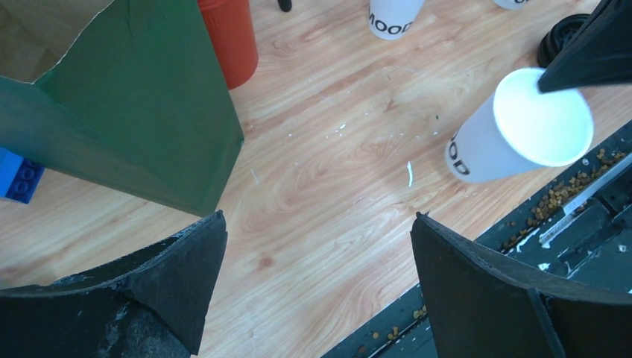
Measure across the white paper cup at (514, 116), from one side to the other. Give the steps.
Actual span ≈ 8.2 cm
Opposite edges: (506, 76), (525, 171)
Apparent span = √((525 - 506)² + (171 - 76)²) = 97 px
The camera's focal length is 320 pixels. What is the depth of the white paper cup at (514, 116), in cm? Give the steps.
Depth = focal length · actual span / apparent span = 320 · 8.2 / 97 = 27.1 cm
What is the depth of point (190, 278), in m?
0.107
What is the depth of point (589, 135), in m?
0.258
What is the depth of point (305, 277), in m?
0.363
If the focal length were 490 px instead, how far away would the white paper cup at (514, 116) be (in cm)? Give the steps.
Depth = focal length · actual span / apparent span = 490 · 8.2 / 97 = 41.4 cm
